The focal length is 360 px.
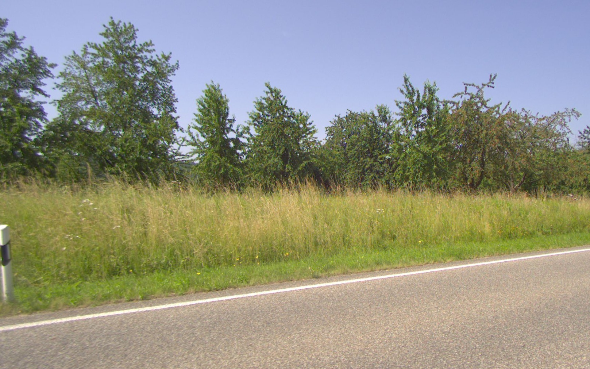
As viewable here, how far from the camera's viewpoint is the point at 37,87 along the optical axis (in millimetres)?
25089

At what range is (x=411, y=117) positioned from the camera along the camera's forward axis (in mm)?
22613

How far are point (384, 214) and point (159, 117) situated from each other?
20393 millimetres

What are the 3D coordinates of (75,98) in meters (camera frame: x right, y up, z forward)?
(-15.67, 5.90, 26.99)

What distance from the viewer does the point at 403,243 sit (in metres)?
10.2

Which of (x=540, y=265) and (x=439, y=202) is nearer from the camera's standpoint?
(x=540, y=265)

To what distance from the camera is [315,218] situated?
32.3 feet

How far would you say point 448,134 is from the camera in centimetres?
2241

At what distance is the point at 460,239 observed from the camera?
9.81 meters

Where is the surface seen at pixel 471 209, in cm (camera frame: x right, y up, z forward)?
(712, -96, 1399)

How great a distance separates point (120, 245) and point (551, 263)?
8.93m

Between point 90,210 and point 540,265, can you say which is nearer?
point 540,265

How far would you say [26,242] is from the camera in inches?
271

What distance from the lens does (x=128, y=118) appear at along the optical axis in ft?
86.3

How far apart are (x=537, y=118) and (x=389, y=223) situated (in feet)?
98.6

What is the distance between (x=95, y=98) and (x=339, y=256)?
26.8m

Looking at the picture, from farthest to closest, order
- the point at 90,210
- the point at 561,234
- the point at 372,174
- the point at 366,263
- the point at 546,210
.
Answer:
the point at 372,174
the point at 546,210
the point at 561,234
the point at 90,210
the point at 366,263

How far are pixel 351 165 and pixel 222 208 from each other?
27.0 metres

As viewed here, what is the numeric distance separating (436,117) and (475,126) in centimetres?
826

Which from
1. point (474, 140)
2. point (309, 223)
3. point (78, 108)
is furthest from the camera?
point (474, 140)

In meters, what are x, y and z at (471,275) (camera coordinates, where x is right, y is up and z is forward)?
(3.22, -1.59, 6.32)

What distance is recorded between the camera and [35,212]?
747 cm

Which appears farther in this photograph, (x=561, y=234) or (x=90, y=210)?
(x=561, y=234)
